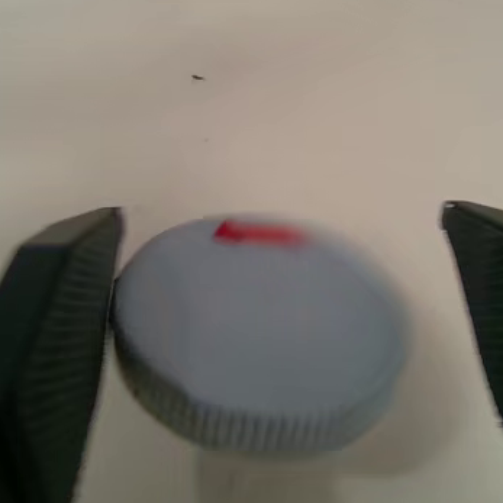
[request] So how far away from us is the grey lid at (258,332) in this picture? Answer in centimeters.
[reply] 8.4 cm
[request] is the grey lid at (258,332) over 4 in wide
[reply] no
